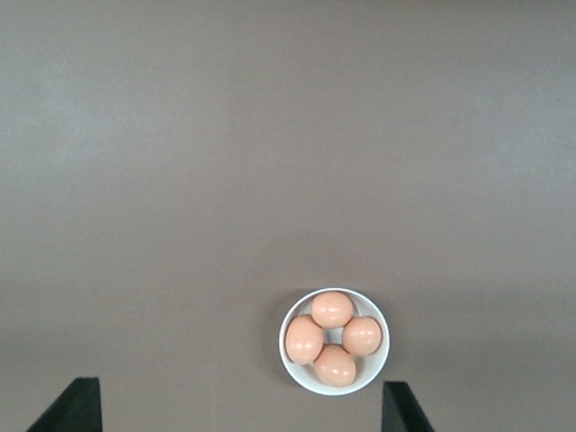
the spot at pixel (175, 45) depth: 0.538 m.
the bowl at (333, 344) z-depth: 0.538 m.
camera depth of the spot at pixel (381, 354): 0.523 m.
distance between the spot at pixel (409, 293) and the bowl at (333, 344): 0.108 m.
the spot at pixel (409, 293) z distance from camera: 0.562 m.
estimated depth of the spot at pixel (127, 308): 0.558 m.
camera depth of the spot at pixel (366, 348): 0.515 m.
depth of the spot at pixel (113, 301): 0.557 m.
